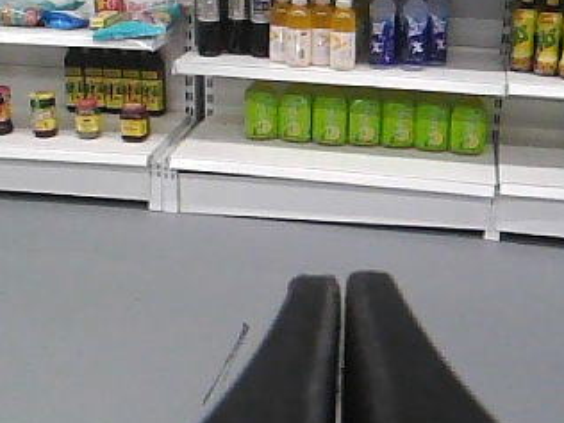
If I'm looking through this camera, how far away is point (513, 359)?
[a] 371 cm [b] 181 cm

b

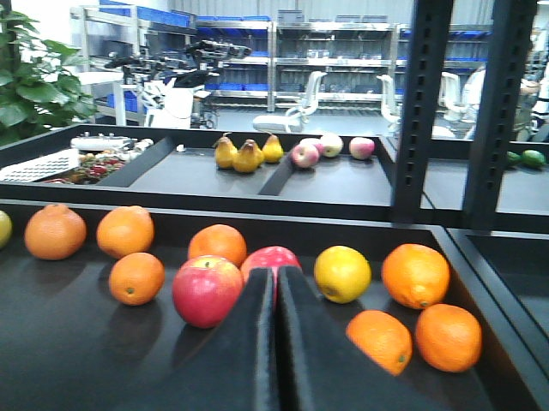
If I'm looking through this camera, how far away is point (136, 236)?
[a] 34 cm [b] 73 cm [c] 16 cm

b

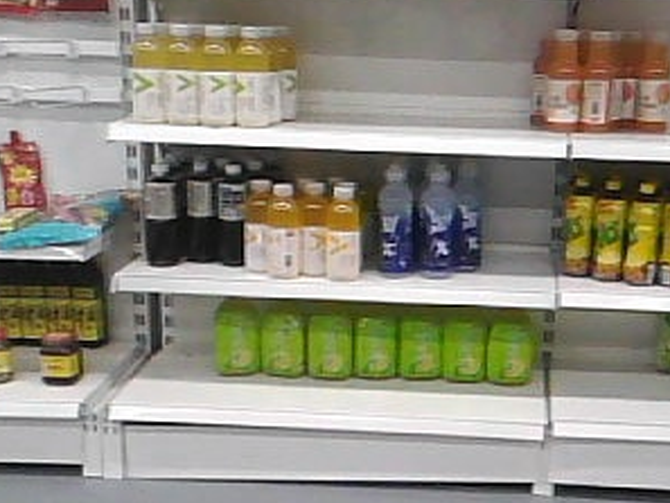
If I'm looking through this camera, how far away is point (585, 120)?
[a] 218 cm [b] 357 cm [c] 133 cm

a

